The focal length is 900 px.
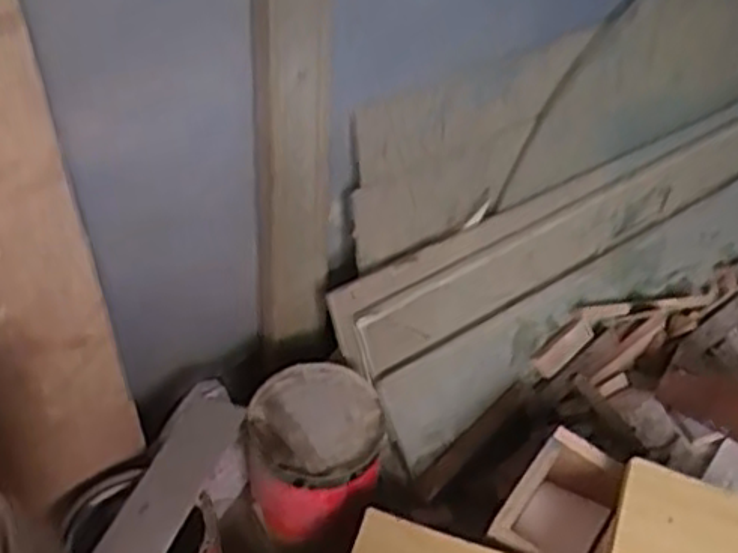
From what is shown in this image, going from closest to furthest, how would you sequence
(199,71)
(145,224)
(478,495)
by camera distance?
(199,71)
(145,224)
(478,495)

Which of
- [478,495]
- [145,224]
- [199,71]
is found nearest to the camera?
[199,71]

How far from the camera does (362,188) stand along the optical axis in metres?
1.108

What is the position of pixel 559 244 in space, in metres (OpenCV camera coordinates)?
(0.269, -0.045, 1.258)

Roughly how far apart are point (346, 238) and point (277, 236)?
97 mm

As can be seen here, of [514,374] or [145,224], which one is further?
[514,374]

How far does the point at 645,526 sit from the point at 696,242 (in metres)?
0.605

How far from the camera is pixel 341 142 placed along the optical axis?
105.4 cm

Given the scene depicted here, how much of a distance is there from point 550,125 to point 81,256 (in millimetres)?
702

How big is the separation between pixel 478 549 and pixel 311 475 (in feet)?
0.623

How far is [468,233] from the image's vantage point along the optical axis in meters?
1.189

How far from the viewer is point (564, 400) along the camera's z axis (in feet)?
3.951

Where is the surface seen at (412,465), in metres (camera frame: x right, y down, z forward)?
(0.054, 0.235, 1.118)

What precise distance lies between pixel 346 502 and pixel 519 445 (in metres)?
0.270

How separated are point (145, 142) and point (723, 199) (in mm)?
973

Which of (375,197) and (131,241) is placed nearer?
(131,241)

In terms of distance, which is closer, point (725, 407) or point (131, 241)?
point (131, 241)

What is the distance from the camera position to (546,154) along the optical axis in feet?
4.085

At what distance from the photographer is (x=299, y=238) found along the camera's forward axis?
108.5 cm

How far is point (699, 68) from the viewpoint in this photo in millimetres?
1372

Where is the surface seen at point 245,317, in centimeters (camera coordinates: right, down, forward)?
(-15.3, 5.1, 112.0)

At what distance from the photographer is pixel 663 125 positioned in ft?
4.484

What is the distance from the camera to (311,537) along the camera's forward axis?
1.033 m
